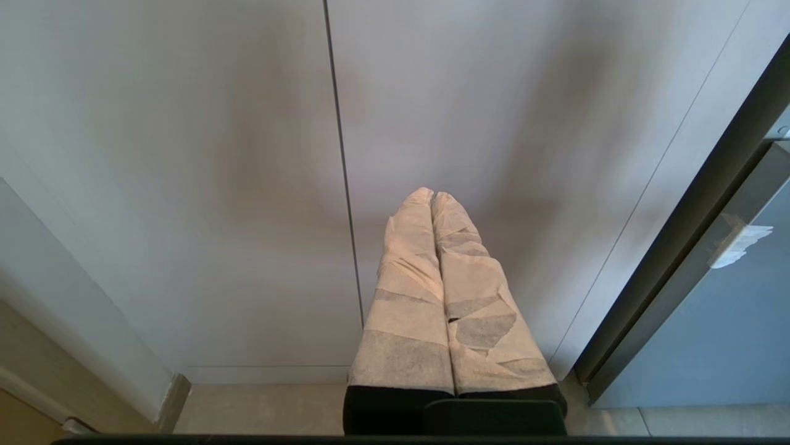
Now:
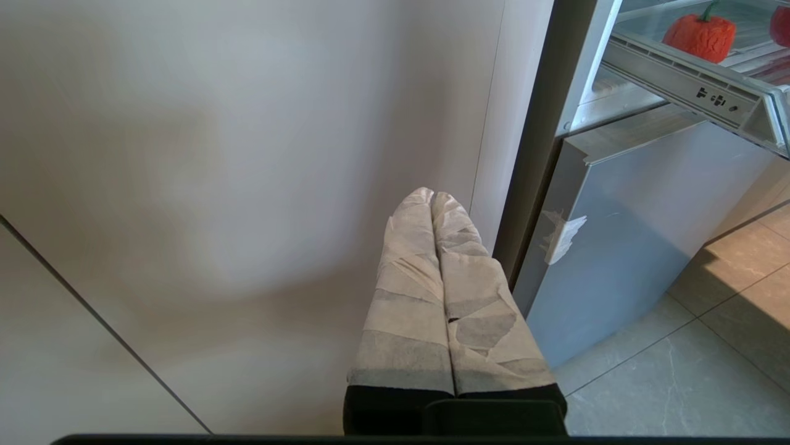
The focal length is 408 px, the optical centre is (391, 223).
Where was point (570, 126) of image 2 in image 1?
[786, 131]
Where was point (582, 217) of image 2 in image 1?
[767, 227]
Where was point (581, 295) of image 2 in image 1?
[735, 324]
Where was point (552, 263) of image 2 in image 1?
[715, 267]
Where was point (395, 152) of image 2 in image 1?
[600, 111]
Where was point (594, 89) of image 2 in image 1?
out of view
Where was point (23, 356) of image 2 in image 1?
[296, 188]
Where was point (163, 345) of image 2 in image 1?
[368, 218]
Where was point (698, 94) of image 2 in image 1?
out of view
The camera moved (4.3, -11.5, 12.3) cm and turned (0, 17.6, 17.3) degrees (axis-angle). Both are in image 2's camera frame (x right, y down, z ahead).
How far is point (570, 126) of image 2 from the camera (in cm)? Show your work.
Match in image 1: (786, 131)
Lens distortion: small
With the camera's turn undone = (786, 131) rotated by (0, -17.6, -17.3) degrees = (562, 73)
Disparity in y = 73 - 126 = -53 px
Pixels from centre = 73 - 223 = -150 px
Depth = (focal length × move down - pixels from centre × move ahead) / disparity = (408 × (-11.5) - (-150) × 12.3) / (-53) = (-4692 - (-1845)) / (-53) = -2847 / (-53) = 53.7 cm
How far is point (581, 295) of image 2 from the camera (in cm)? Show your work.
Match in image 1: (735, 324)
Lens distortion: small
With the camera's turn undone = (735, 324) rotated by (0, -17.6, -17.3) degrees = (572, 235)
Disparity in y = 235 - 295 = -60 px
Pixels from centre = 235 - 223 = 12 px
Depth = (focal length × move down - pixels from centre × move ahead) / disparity = (408 × (-11.5) - 12 × 12.3) / (-60) = (-4692 - 147.6) / (-60) = -4839.6 / (-60) = 80.7 cm
